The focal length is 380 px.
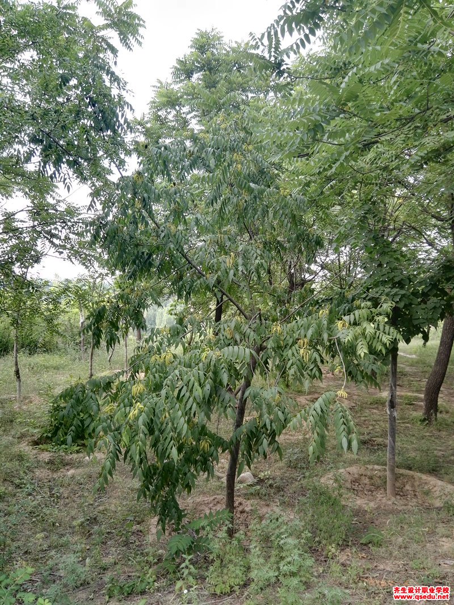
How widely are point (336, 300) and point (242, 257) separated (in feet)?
3.39

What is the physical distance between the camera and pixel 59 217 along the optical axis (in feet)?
18.6

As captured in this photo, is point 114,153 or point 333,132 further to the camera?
point 114,153

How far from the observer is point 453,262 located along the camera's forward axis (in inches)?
159

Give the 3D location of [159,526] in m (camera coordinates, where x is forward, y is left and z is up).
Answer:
(4.45, 0.78, -2.61)

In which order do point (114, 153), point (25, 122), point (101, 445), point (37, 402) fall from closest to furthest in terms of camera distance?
point (101, 445)
point (25, 122)
point (114, 153)
point (37, 402)

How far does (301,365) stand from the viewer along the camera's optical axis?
9.03 feet

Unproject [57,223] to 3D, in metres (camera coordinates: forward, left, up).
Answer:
(5.68, 2.52, 1.18)

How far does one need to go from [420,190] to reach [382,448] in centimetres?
437

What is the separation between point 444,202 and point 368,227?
188 centimetres

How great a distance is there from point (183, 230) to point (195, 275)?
465mm

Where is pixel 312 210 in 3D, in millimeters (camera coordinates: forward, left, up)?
(4582, -1029, 1107)

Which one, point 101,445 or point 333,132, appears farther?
point 333,132

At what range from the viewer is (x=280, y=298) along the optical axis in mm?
4293

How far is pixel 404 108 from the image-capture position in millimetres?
3242

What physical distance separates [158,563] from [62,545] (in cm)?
112

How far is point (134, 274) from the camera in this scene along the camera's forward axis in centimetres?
354

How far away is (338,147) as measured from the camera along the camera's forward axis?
3664mm

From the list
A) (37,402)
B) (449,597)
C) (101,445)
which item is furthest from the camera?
(37,402)

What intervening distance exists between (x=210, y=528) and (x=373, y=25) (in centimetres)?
405

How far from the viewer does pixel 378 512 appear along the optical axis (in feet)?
14.9

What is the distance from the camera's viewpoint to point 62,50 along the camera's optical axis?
4723 mm
